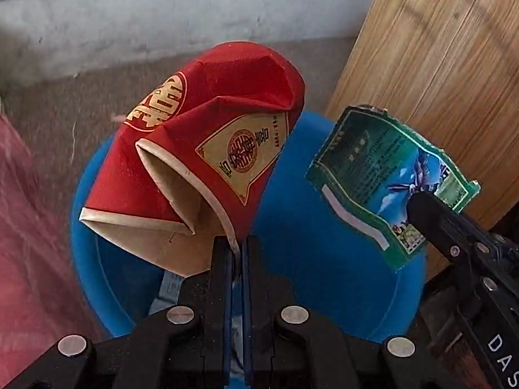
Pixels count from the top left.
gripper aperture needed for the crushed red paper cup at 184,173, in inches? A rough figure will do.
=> approx. 2 inches
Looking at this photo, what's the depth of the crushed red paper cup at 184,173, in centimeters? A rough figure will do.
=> approx. 10 centimeters
